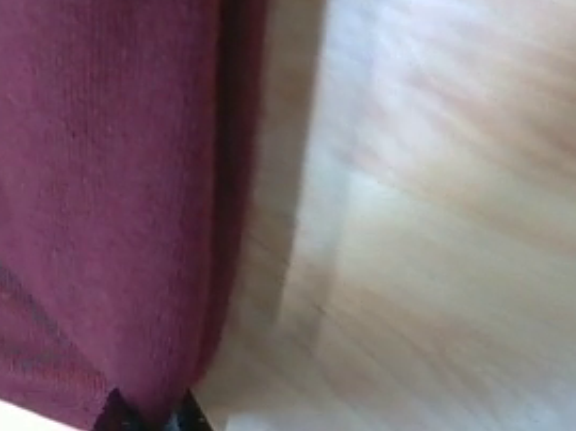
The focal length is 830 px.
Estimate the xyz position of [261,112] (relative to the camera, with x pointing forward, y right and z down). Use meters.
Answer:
(0.112, -0.004, -0.013)

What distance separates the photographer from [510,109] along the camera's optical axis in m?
0.10

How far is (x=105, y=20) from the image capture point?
10.9 centimetres

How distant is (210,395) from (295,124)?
56 millimetres

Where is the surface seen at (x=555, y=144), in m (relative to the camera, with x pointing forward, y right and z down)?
(0.097, 0.029, -0.008)

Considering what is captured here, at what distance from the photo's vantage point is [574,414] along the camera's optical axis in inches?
4.40

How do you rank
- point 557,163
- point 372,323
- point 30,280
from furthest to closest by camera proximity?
point 30,280 > point 372,323 > point 557,163

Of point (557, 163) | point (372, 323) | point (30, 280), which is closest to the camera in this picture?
point (557, 163)

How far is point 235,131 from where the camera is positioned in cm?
11.6

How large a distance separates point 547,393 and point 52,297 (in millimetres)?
80

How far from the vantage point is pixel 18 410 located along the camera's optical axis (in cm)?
17.4

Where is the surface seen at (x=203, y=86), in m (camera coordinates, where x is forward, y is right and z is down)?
(0.112, -0.011, -0.017)

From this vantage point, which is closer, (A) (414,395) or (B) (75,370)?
(A) (414,395)

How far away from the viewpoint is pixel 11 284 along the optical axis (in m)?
0.15

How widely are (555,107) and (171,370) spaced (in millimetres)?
70

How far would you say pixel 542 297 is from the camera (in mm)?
106

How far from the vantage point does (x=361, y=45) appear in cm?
10.2

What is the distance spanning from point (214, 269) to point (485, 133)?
1.88 inches

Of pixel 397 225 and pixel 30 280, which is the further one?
pixel 30 280

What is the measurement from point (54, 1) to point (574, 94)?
0.07 m

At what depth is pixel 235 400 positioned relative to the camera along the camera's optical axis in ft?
0.46

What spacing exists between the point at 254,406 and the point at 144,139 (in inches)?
1.99

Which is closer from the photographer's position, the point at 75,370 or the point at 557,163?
the point at 557,163
